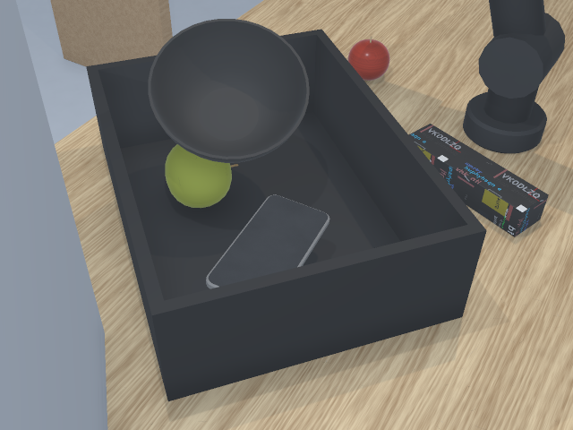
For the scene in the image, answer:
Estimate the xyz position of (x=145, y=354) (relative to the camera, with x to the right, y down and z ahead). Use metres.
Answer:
(-0.134, 0.133, 0.656)

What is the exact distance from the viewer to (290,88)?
2.531ft

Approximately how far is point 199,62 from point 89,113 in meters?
1.459

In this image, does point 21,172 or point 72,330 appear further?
point 72,330

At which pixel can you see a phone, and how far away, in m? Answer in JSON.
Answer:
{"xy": [270, 242], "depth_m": 0.690}

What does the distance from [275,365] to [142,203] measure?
281mm

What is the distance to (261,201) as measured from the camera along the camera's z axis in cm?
81.8

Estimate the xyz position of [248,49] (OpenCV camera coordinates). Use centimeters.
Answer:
(-4.3, -18.8, 78.4)

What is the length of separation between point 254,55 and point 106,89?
189 mm

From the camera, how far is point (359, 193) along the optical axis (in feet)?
2.720

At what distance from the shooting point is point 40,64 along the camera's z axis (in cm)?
235.6

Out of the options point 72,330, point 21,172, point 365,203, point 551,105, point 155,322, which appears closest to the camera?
point 21,172

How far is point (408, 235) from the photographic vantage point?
2.443 feet

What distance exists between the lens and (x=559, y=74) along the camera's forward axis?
1.045m

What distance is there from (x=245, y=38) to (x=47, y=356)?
0.486 meters

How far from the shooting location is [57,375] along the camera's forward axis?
408mm

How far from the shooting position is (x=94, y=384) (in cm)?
55.5

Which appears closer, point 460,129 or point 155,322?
point 155,322
